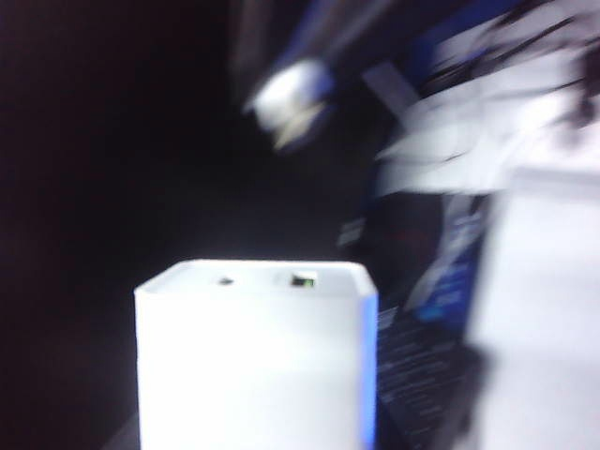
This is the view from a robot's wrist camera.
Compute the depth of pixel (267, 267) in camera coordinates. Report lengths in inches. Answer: The depth is 3.8 inches.
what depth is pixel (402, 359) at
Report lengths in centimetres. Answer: 46.1 centimetres or so.
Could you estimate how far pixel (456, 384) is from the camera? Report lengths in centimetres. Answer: It's roughly 40.7 centimetres from the lens.
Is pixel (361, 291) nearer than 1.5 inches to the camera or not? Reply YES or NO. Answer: NO
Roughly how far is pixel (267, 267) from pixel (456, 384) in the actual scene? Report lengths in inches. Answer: Looks like 14.7 inches.
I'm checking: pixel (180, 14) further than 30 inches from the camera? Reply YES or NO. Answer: NO
